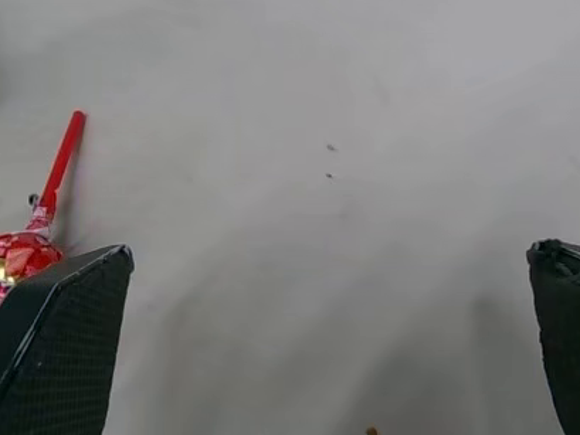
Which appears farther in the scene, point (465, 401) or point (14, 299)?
point (465, 401)

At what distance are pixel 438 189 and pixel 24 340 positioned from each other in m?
0.113

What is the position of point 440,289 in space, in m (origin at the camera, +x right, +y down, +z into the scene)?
(0.034, 0.017, 0.129)

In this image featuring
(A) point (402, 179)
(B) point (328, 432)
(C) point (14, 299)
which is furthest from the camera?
(A) point (402, 179)

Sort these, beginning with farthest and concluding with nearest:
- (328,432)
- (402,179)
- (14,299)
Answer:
(402,179) > (328,432) > (14,299)

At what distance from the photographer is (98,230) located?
148mm

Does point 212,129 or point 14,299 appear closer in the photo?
point 14,299

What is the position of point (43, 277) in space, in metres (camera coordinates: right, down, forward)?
(-0.034, 0.008, 0.076)

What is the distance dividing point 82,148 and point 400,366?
0.114m

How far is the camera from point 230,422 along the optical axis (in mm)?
112

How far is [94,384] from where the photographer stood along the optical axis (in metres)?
0.080

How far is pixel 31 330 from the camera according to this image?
64mm

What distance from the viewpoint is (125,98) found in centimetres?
18.3

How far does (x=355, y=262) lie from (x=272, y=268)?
0.020m

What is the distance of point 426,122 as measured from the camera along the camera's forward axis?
166mm

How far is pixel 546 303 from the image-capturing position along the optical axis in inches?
3.67

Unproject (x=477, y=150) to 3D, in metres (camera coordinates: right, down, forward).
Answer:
(0.052, -0.019, 0.157)

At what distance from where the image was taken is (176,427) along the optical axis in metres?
0.111

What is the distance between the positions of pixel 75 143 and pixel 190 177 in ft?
0.133

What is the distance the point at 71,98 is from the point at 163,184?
0.057 metres

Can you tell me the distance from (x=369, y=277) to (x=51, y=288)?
80 mm

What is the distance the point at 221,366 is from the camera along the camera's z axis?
4.74 inches

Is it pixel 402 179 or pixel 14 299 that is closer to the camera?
pixel 14 299
